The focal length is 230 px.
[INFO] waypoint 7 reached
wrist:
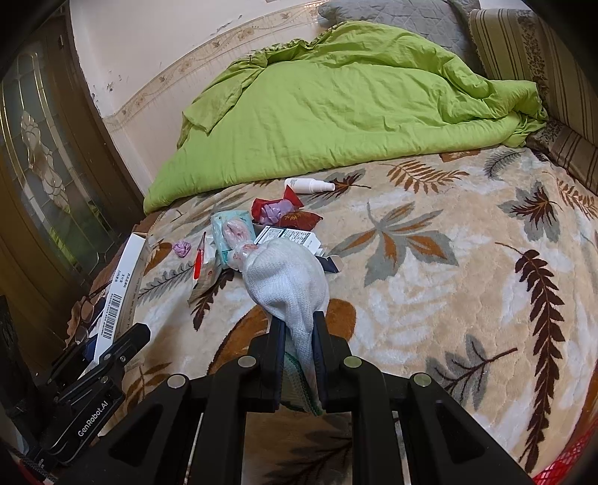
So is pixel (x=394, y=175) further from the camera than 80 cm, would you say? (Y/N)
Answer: N
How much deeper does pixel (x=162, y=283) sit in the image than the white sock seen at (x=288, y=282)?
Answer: 23.1 cm
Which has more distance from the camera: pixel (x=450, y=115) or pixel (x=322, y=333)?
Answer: pixel (x=450, y=115)
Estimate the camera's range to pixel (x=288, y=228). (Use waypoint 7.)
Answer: 28.6 cm
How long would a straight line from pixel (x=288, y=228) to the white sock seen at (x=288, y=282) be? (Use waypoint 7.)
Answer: 17.9 cm
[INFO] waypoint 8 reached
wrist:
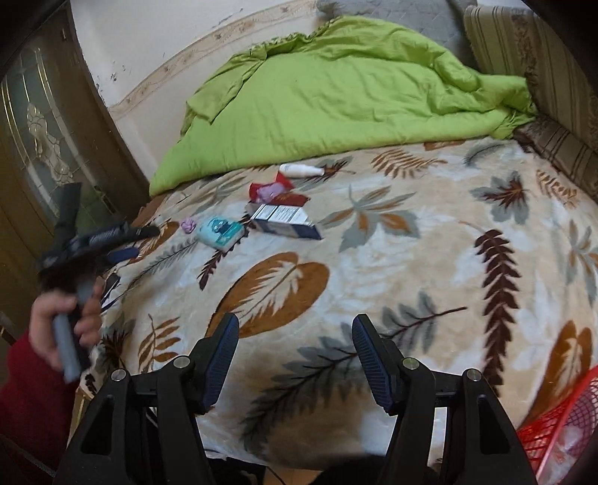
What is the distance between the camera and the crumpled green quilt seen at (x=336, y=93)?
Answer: 49.8 cm
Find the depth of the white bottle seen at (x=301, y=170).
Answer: 45.5 cm
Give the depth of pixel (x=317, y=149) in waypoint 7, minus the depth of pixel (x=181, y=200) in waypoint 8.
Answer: -13.8 cm
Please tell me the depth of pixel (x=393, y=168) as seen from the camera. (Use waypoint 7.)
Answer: 40.4 cm
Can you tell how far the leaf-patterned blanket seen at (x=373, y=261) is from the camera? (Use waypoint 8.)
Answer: 25.2 cm
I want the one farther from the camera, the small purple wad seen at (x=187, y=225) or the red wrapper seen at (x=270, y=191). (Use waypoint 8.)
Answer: the small purple wad
